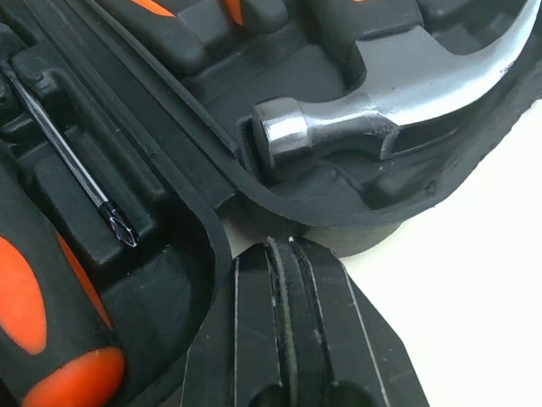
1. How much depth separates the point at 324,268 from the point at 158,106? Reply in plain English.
That's about 44 millimetres.
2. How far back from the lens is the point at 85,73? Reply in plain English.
127 millimetres.
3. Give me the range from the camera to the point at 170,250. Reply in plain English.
Around 110 millimetres.
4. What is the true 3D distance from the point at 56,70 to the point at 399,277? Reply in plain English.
Looks like 129 millimetres.
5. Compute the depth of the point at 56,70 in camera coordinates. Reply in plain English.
Estimated at 131 millimetres.
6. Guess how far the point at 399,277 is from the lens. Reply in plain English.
114 millimetres, roughly.
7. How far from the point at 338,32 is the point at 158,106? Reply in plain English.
Roughly 64 millimetres in a straight line.
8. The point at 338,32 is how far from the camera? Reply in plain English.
About 133 millimetres.
